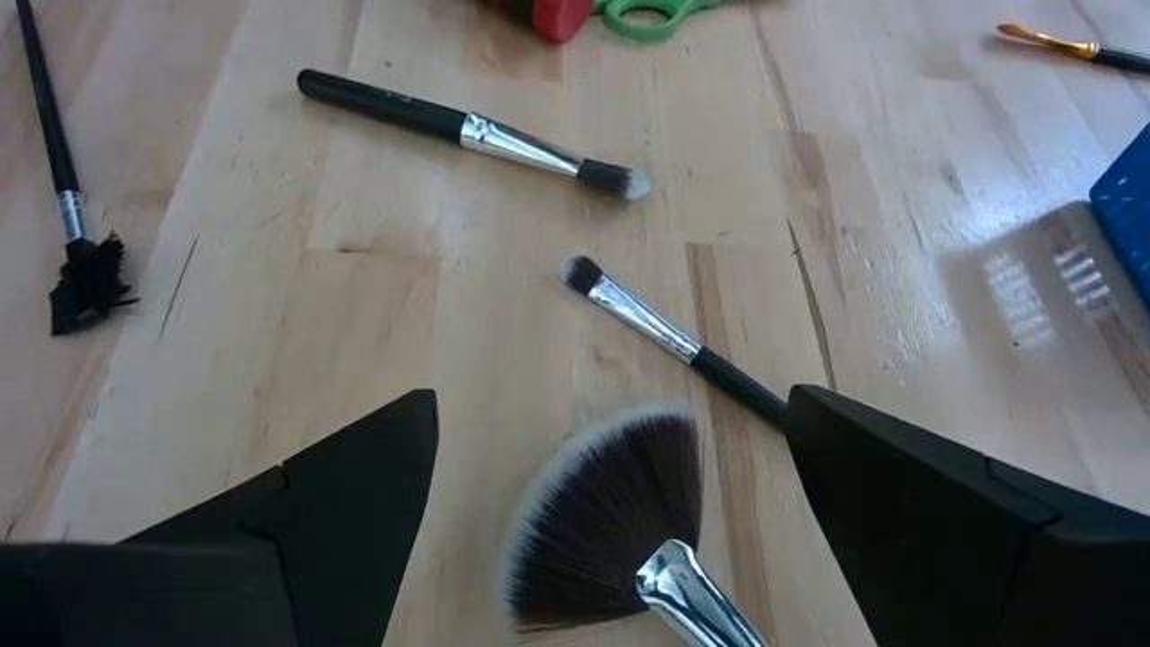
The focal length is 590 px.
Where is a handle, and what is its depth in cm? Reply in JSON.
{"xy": [381, 105], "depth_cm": 21.7}
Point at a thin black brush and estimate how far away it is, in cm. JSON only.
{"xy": [85, 297], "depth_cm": 16.8}
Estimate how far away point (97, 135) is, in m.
0.201
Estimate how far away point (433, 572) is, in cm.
15.2
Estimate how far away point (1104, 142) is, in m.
0.283
